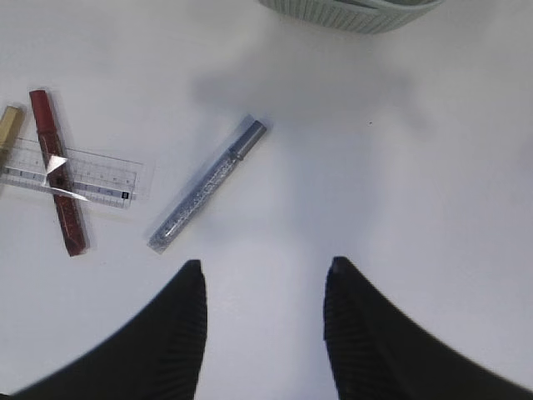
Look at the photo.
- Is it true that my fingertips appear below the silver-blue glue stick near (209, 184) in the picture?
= yes
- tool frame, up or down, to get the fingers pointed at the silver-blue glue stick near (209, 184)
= down
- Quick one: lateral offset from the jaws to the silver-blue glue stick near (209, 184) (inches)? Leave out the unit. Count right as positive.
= -1.5
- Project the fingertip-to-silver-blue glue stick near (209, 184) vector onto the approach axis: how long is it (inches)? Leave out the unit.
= 7.4
